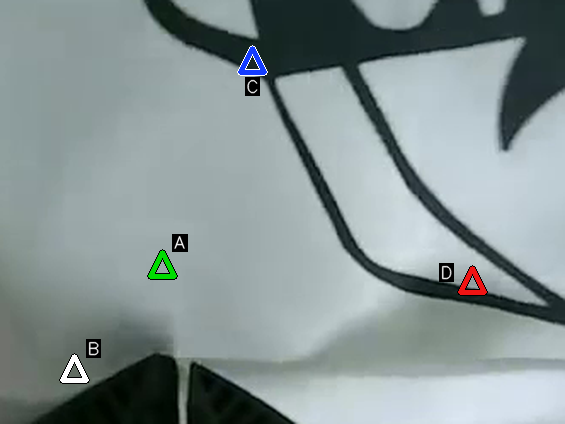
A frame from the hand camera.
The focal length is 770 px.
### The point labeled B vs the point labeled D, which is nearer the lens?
the point labeled B

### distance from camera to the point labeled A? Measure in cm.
around 13.3cm

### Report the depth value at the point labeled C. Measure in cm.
around 13.4cm

